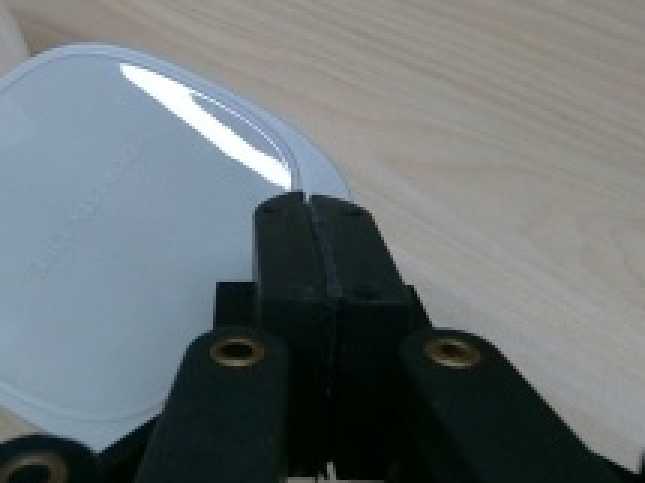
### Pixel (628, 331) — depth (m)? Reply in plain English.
Pixel (628, 331) appears at a camera distance of 0.236 m.

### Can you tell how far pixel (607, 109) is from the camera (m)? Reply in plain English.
Pixel (607, 109) lies at roughly 0.282 m from the camera.

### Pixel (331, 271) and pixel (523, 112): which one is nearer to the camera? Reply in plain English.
Weighing pixel (331, 271) against pixel (523, 112) for camera distance, the nearer is pixel (331, 271).

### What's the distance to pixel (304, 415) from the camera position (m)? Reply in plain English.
Pixel (304, 415) sits 0.084 m from the camera.

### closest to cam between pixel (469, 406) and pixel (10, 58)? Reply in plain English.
Between pixel (469, 406) and pixel (10, 58), the one closer to the camera is pixel (469, 406).

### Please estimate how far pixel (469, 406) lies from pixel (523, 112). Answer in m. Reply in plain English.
The estimated distance from pixel (523, 112) to pixel (469, 406) is 0.237 m.

